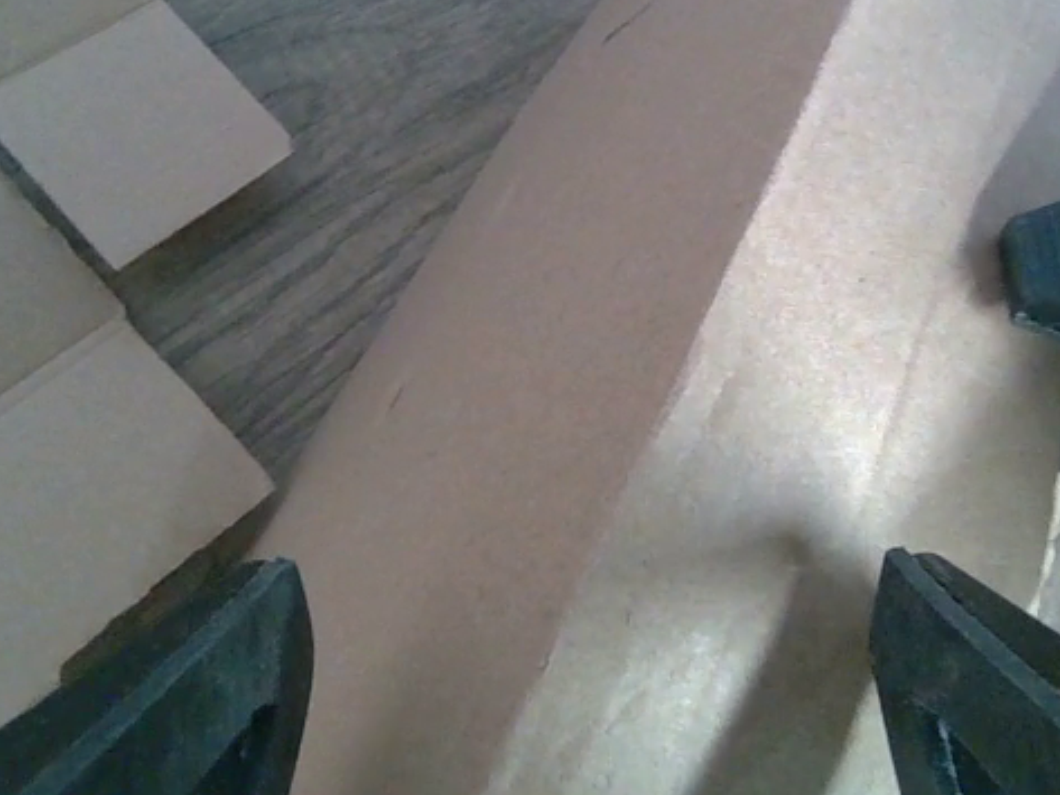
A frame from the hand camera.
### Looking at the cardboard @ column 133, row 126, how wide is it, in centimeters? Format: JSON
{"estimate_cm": 6}

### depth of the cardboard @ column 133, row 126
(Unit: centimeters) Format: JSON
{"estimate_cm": 23}

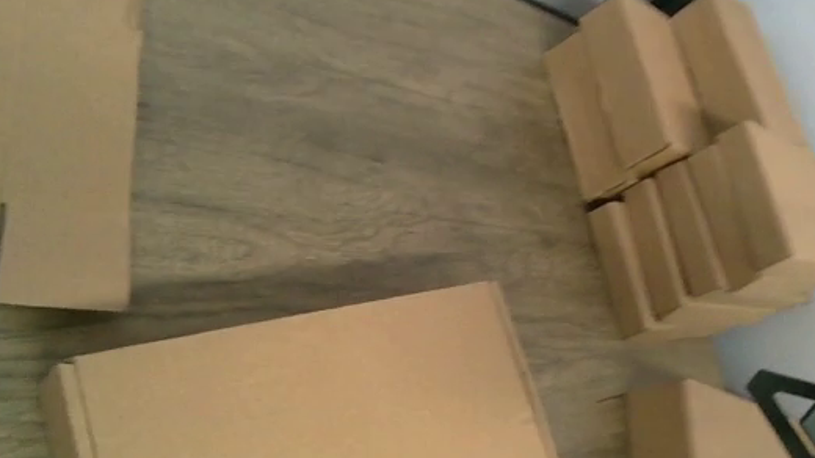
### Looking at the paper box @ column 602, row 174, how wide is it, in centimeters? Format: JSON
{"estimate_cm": 4}

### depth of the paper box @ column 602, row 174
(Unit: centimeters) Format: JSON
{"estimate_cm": 63}

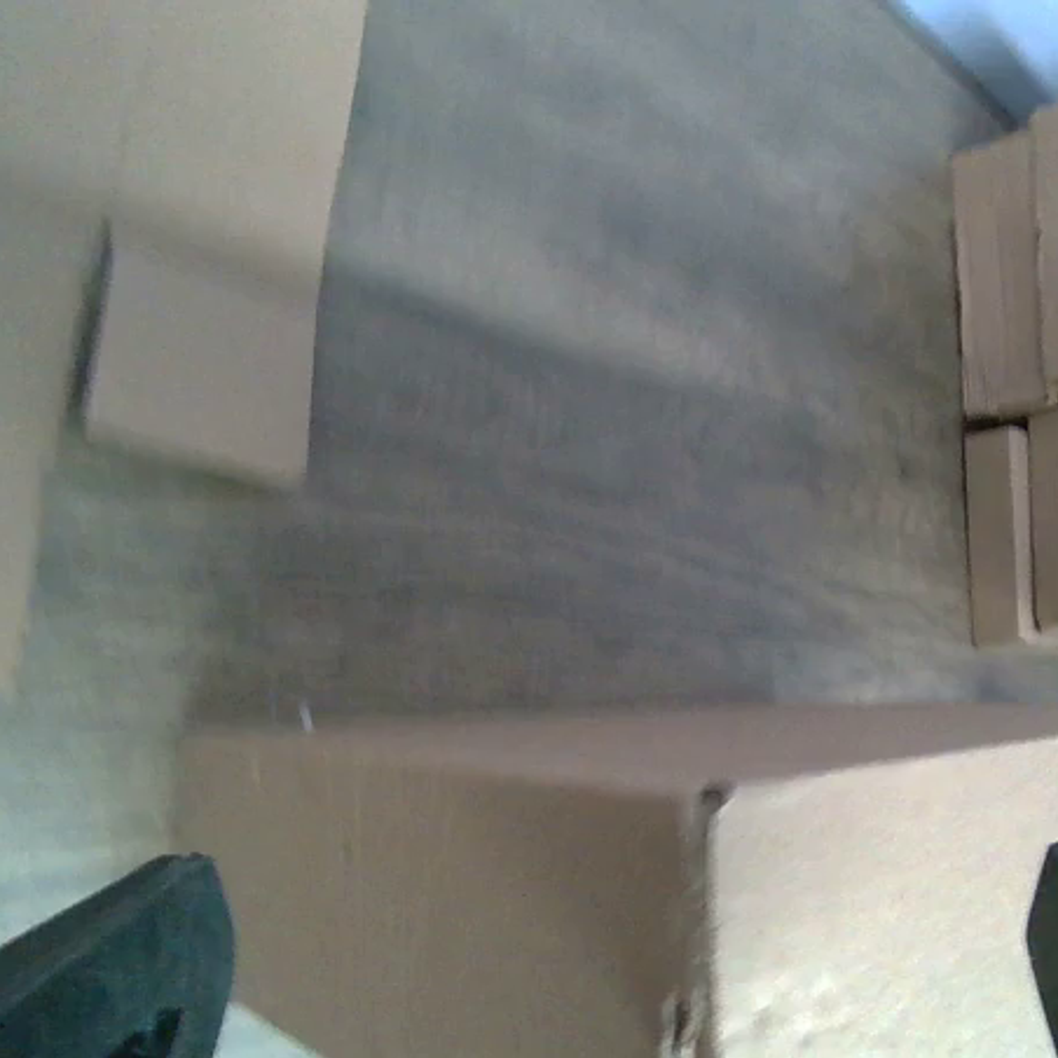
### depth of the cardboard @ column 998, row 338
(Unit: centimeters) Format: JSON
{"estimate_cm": 58}

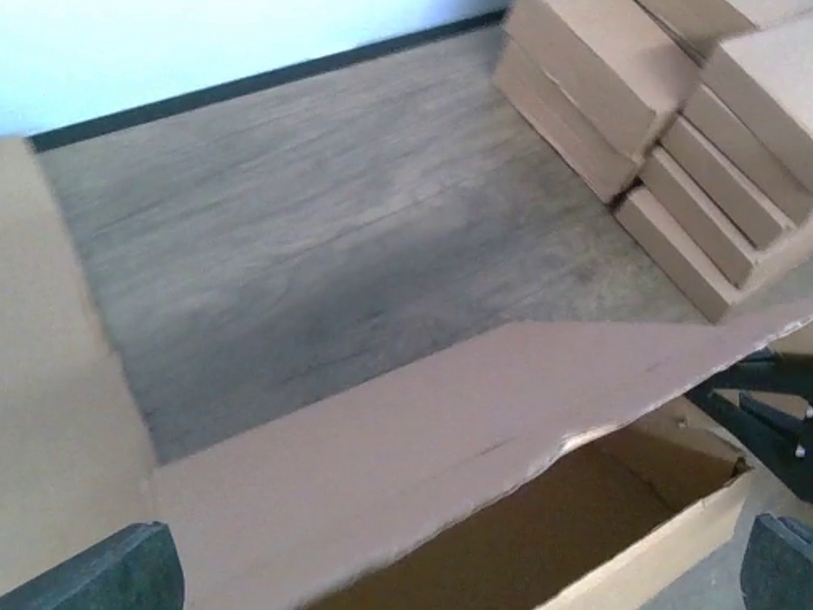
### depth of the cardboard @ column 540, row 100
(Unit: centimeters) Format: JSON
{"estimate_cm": 61}

